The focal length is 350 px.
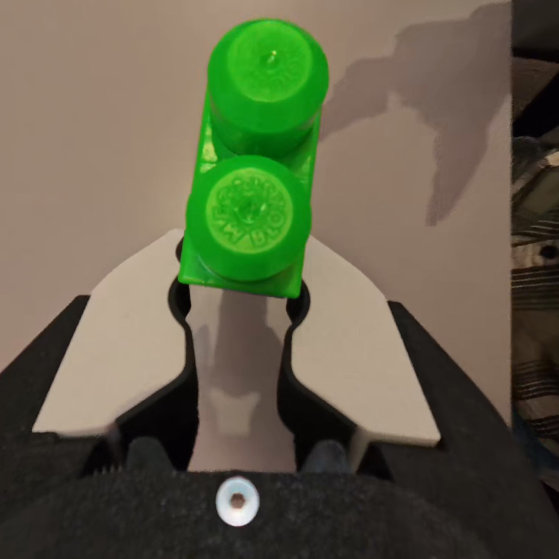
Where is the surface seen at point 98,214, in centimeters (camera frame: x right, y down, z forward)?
(-14.3, -5.0, 25.3)

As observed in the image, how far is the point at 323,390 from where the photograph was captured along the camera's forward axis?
2.84 inches

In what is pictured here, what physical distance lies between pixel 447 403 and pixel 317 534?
0.124 ft

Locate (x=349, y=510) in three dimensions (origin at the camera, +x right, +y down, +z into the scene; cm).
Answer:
(0.9, 3.2, 5.2)

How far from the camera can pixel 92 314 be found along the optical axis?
0.082 metres

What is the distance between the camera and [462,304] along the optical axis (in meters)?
0.294

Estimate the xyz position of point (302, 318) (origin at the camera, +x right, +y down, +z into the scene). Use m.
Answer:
(0.005, 0.010, 0.093)

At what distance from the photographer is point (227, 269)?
0.072 metres

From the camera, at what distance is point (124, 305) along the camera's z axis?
0.280 feet

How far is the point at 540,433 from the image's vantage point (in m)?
0.411

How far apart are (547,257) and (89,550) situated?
41.0 cm

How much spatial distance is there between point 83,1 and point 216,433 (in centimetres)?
37.0

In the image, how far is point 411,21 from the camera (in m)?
0.320

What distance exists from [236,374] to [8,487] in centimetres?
21.1

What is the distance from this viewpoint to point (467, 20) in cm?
33.0

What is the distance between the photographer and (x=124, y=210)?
257 millimetres
